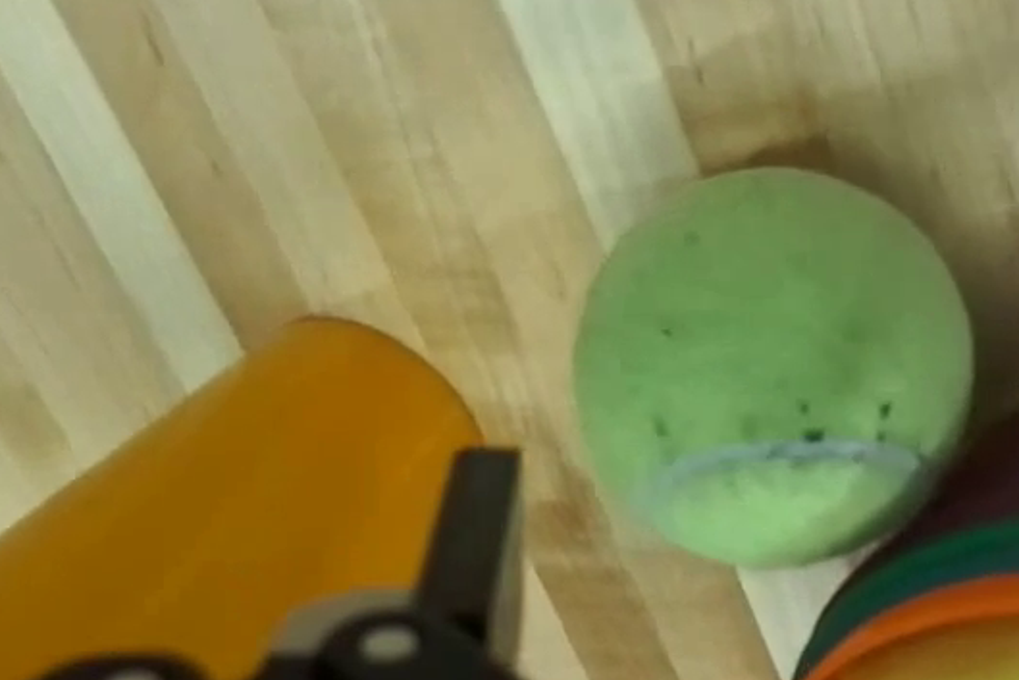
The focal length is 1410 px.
**Cutting the print down the middle and keeping only the right piece, would you still have most of the green ball?**
yes

**Swinging the camera to the left, is the green ball lost from view earlier or later than the middle of the current shot?**
earlier

